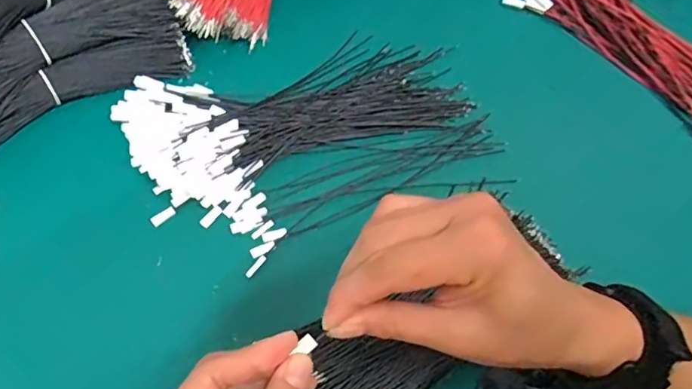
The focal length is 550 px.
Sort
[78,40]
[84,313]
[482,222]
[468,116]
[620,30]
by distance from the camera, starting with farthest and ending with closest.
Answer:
[620,30] > [468,116] > [78,40] > [84,313] > [482,222]

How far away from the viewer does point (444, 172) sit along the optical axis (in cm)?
46.8

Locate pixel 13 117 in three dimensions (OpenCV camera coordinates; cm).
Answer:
(-27.1, -6.3, 41.7)

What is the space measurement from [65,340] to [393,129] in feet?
1.018

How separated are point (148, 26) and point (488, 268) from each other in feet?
1.152

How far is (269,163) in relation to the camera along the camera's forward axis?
1.452 ft

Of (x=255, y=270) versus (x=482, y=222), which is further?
(x=255, y=270)

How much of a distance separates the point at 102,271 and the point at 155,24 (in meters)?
0.210

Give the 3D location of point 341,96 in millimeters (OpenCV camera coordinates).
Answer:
(-6, -83, 478)

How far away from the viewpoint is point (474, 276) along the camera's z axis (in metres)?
0.241

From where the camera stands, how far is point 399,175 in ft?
1.511

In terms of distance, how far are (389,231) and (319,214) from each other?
182 mm

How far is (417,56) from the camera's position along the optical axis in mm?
506

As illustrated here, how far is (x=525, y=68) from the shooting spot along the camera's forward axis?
562mm

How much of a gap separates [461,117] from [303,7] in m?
0.185

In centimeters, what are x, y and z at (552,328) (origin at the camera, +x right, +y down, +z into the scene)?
(9.1, 6.1, 25.8)

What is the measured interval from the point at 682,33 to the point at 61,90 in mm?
547

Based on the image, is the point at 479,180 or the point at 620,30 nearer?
the point at 479,180

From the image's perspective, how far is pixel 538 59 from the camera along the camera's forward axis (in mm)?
557

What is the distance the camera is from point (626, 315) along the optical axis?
0.975ft

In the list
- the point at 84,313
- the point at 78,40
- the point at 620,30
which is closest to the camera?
the point at 84,313

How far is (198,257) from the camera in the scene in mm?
408

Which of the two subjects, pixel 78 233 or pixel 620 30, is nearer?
pixel 78 233
